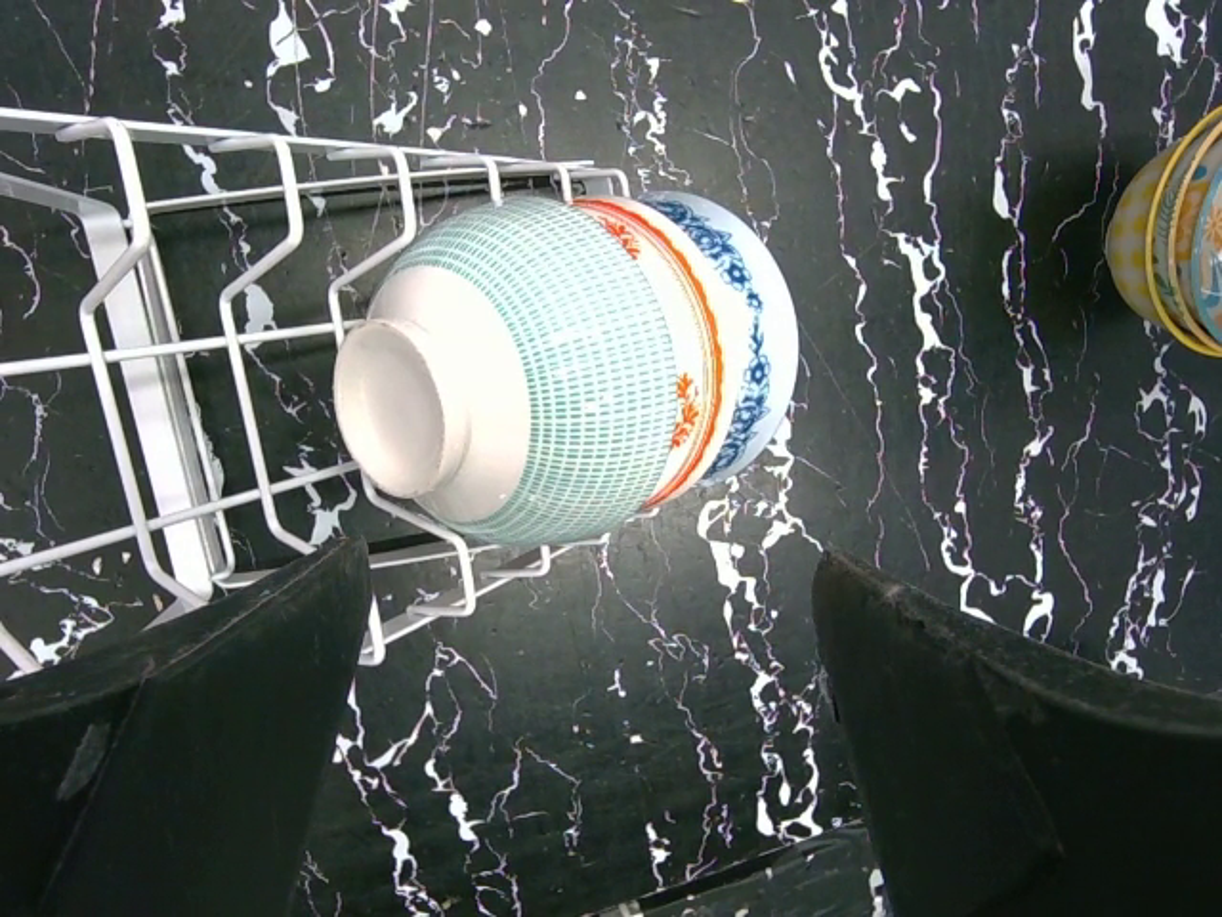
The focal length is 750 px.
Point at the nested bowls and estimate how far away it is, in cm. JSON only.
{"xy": [571, 362], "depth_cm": 19.4}
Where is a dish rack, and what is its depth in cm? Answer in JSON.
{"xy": [163, 438], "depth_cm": 29.7}
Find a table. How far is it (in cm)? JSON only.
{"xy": [917, 228], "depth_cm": 37.9}
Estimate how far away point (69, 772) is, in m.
0.064
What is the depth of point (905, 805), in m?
0.104
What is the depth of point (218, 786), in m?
0.089
